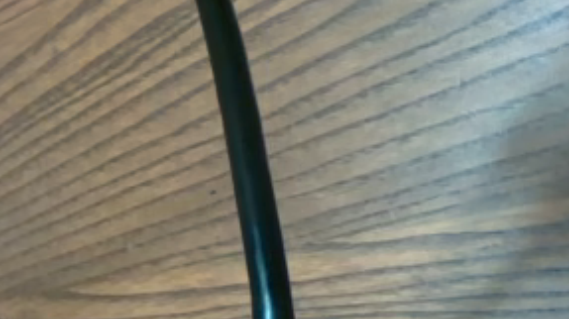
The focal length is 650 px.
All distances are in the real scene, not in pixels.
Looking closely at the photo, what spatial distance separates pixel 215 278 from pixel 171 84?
0.077 metres

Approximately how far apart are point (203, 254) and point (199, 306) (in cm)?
2.2

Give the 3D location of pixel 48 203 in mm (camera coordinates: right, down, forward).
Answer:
(-106, 20, 290)

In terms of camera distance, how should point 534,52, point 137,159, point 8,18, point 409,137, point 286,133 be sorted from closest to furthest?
point 534,52 < point 409,137 < point 286,133 < point 137,159 < point 8,18

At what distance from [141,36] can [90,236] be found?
0.092 metres

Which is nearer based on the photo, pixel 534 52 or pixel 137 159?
pixel 534 52

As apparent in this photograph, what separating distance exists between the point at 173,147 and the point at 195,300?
6.2cm

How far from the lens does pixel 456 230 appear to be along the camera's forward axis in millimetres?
204

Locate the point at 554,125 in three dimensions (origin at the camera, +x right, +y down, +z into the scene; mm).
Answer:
(78, -10, 185)

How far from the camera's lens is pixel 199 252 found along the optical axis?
0.833ft

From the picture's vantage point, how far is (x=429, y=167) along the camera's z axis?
205 millimetres

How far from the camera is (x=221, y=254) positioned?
0.249 meters

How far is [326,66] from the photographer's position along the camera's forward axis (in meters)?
0.215

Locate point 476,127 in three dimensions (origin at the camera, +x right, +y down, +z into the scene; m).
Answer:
(0.059, -0.010, 0.196)

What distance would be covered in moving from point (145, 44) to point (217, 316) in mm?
110

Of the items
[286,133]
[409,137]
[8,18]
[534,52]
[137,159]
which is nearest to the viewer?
[534,52]

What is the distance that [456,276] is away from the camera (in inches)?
8.11

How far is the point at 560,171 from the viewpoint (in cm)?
18.6

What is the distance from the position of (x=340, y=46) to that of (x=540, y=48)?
0.205 ft

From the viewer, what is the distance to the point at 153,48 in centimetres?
24.8

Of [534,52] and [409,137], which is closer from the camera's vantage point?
[534,52]

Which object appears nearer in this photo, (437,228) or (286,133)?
(437,228)

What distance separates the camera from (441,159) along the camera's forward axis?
0.202m
